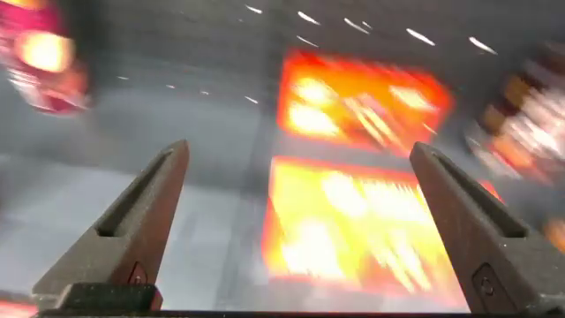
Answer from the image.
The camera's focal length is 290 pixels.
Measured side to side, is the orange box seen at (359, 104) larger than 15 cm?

no

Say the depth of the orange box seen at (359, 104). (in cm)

36.5 cm

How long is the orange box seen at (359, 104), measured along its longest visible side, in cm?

22.2 cm

